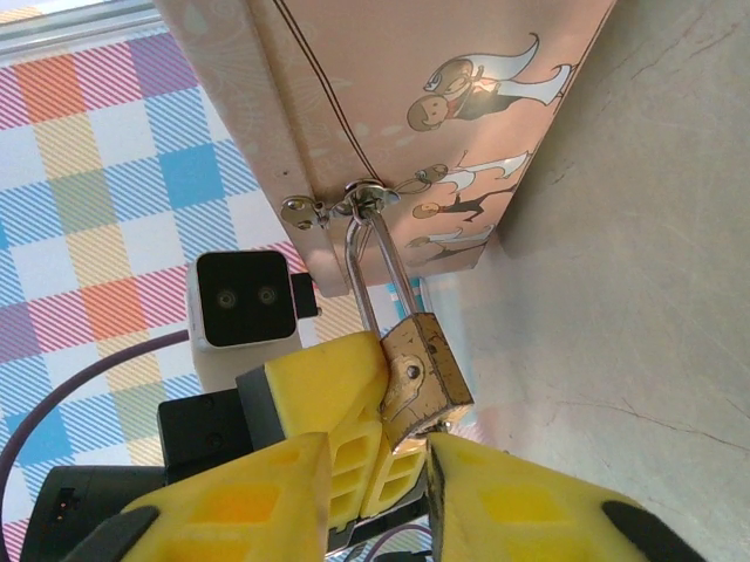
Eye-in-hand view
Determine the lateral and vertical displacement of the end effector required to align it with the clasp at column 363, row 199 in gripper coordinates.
Left 0.004 m; up 0.032 m.
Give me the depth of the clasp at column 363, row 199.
0.145 m.
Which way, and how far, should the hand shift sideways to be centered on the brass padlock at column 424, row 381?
Right 0.011 m.
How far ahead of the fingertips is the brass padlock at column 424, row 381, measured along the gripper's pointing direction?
0.020 m.
